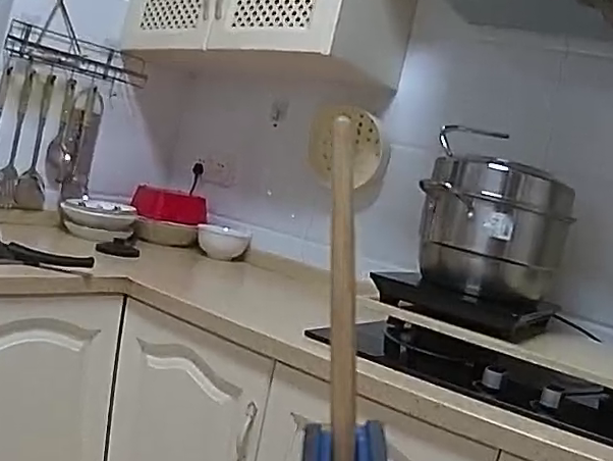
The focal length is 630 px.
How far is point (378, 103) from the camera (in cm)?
157.4
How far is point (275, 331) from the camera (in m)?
1.071
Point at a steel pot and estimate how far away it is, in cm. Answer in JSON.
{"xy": [497, 222], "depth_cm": 104.9}
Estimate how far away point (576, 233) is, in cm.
132.7
